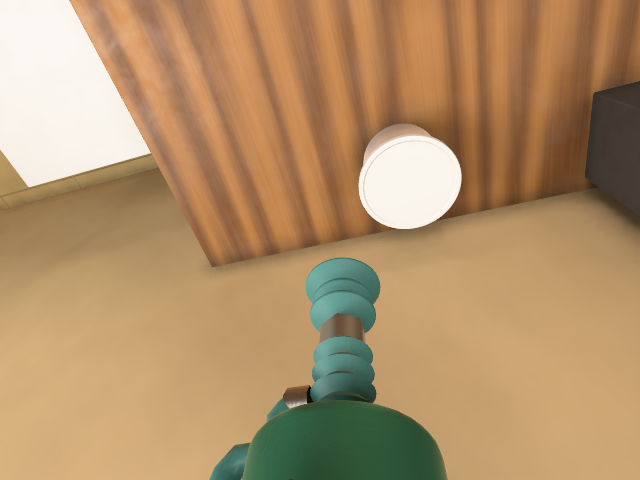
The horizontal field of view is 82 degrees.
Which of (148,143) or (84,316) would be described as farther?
(84,316)

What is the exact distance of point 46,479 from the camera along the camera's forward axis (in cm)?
38.1

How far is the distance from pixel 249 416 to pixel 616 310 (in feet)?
1.246

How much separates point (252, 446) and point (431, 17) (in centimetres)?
49.5

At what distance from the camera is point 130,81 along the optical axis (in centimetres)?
49.1

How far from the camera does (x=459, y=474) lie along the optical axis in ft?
0.928

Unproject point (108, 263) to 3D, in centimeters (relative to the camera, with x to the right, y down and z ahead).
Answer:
(-45.1, 5.0, 78.9)

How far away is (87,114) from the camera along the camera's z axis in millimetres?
739

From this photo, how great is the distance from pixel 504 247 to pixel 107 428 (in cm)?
52.6

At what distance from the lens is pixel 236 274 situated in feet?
2.004

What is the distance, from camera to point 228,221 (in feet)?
1.969

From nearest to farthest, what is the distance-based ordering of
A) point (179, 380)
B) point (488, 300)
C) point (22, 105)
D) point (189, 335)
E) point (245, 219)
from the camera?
point (488, 300), point (179, 380), point (189, 335), point (245, 219), point (22, 105)

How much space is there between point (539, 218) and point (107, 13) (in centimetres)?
61.9

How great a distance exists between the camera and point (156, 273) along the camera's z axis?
691mm

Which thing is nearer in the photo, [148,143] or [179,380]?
[179,380]

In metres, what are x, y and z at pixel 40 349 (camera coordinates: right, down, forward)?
(-0.443, 0.173, 0.585)

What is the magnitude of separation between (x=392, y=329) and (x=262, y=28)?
0.392 metres

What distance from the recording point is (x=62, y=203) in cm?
133.9

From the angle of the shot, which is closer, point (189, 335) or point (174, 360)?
point (174, 360)

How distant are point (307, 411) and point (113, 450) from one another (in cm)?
43.1

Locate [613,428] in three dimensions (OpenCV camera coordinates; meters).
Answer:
(0.223, 0.143, 0.280)

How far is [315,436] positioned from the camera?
0.203 feet

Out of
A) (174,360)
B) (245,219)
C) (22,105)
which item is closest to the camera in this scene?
(174,360)
